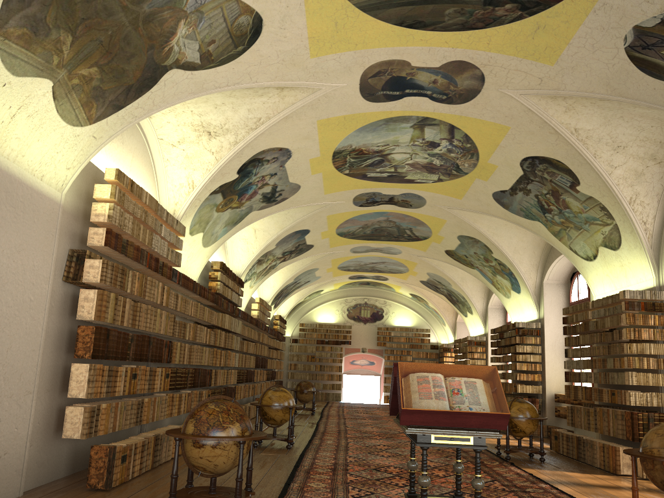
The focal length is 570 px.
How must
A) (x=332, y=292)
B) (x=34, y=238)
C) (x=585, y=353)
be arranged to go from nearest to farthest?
(x=34, y=238), (x=585, y=353), (x=332, y=292)

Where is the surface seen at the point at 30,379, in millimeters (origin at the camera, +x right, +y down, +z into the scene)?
(-4066, 1600, 7761)

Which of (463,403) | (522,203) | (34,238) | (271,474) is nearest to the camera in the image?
(463,403)

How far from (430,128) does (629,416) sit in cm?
754

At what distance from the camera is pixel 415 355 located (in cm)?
3659

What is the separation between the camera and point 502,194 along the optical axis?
16.1 metres

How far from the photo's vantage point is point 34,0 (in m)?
6.14

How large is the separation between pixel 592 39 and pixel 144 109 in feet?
23.4

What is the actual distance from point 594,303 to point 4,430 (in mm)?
12595

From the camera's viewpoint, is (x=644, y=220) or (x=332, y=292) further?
(x=332, y=292)

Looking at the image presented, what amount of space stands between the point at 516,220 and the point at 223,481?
11.7 meters

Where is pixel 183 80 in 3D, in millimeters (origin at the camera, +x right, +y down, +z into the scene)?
(-2360, -2861, 9118)

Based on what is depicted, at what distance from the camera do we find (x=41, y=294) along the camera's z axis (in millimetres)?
7954

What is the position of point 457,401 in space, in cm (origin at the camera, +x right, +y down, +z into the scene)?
(147, 166, 675)

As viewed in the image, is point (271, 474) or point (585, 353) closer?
point (271, 474)

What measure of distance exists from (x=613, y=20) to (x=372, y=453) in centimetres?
974

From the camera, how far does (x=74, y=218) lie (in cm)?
899

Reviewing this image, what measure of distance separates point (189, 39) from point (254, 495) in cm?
668

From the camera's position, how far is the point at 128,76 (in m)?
8.18

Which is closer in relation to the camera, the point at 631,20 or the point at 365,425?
the point at 631,20

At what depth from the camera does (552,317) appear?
20051 mm

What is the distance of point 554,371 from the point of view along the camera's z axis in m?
19.7

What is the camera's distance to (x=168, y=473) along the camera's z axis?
381 inches
